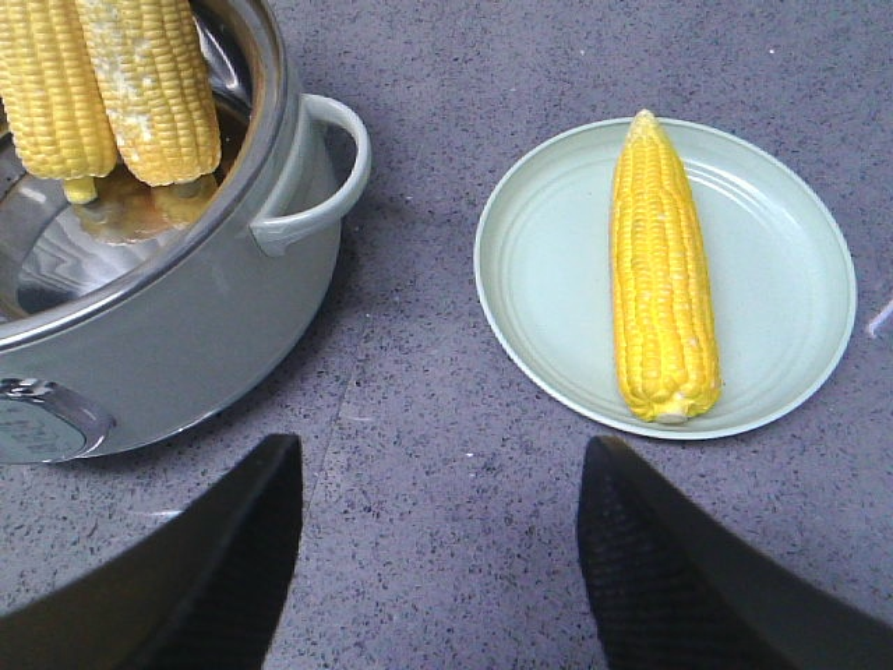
Q1. If an object sitting exactly at the photo's centre swapped places with the corn, which way would the corn move, left or right?
1. left 2. right
A1. 1

Q2. Which side of the frame, right or left, is free of the corn?
1. left 2. right
A2. 1

Q3. Scanning this image right to left, as in Arabic, would you reach the green plate at pixel x=783, y=278 after or before the centre?
1. before 2. after
A3. 1

Q4. If the image is split into two equal columns numbered 0 and 1 from the right, which holds the green plate at pixel x=783, y=278, column 1 or column 0?
1. column 1 2. column 0
A4. 2

